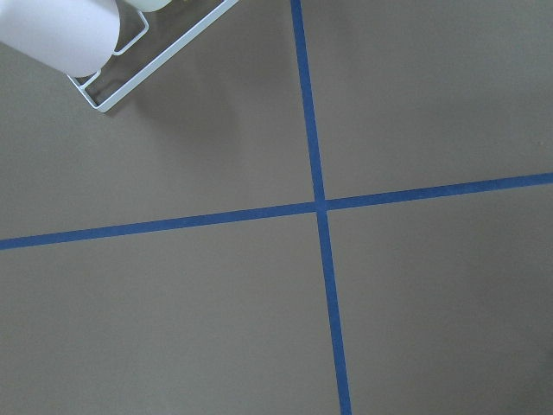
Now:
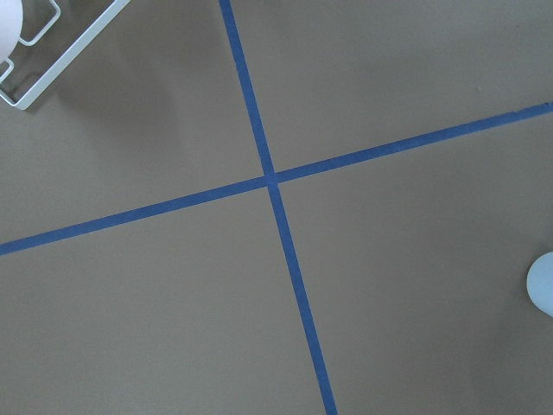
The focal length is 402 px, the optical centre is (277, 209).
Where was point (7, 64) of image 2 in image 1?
[95, 70]
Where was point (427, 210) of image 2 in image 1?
[472, 257]
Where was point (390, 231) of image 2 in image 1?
[431, 272]
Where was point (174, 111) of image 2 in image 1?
[238, 130]
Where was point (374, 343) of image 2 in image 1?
[401, 380]
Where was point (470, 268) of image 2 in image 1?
[509, 321]
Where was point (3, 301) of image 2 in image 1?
[61, 283]
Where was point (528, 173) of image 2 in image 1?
out of view
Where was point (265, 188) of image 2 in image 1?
[314, 214]
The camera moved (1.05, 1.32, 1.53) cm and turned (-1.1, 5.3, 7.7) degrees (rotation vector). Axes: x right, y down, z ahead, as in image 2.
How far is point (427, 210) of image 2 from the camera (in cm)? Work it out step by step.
In image 1: (472, 257)
Lens distortion: small
Corrected for the turn = (472, 257) rotated by (1.1, -5.3, -7.7) degrees = (432, 224)
Disparity in y = 224 - 210 = 14 px
Pixels from centre = 224 - 209 = 15 px
Depth = (focal length * move down - pixels from centre * move ahead) / disparity = (402 * 1.32 - 15 * 1.53) / 14 = (530.64 - 22.95) / 14 = 507.69 / 14 = 36.3 cm
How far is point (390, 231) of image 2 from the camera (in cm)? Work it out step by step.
In image 1: (431, 272)
Lens distortion: small
Corrected for the turn = (431, 272) rotated by (1.1, -5.3, -7.7) degrees = (396, 244)
Disparity in y = 244 - 231 = 13 px
Pixels from centre = 244 - 209 = 35 px
Depth = (focal length * move down - pixels from centre * move ahead) / disparity = (402 * 1.32 - 35 * 1.53) / 13 = (530.64 - 53.55) / 13 = 477.09 / 13 = 36.7 cm
